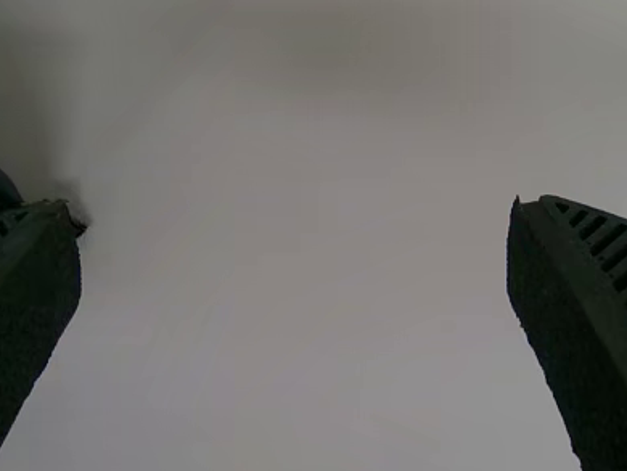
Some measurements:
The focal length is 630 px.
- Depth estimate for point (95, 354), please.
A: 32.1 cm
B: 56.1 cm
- A
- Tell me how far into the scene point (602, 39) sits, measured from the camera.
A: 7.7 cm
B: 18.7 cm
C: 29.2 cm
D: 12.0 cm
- C
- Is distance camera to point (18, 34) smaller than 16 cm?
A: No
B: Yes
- A
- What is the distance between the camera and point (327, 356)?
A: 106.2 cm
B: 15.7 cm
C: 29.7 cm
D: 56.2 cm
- C
